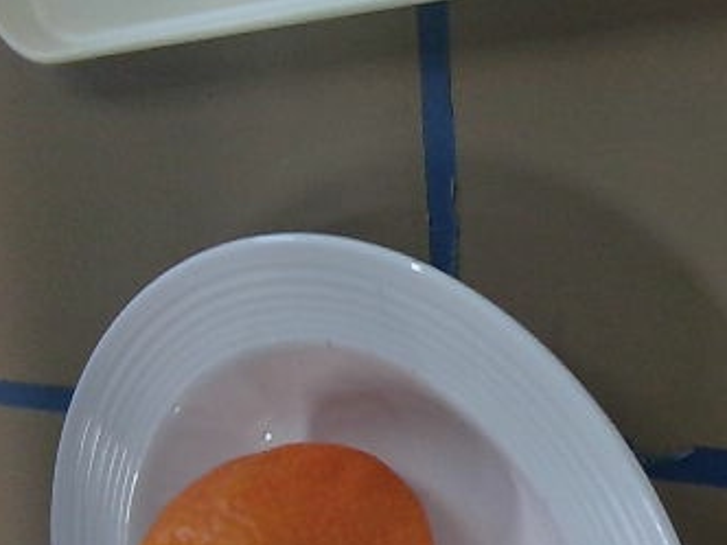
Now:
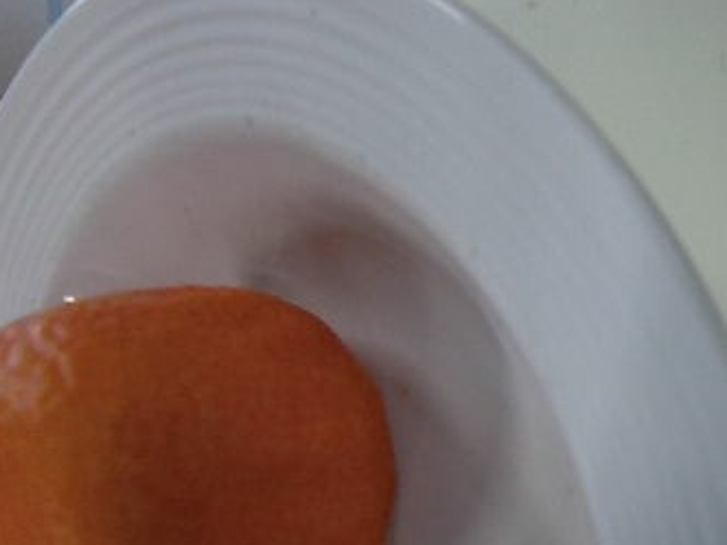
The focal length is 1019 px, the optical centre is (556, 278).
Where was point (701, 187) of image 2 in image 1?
out of view
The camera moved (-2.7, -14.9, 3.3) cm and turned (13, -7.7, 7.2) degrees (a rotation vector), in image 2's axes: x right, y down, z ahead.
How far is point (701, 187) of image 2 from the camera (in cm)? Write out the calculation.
Match in image 1: out of view, so can't triangulate
Depth by eye ≈ 23.4 cm
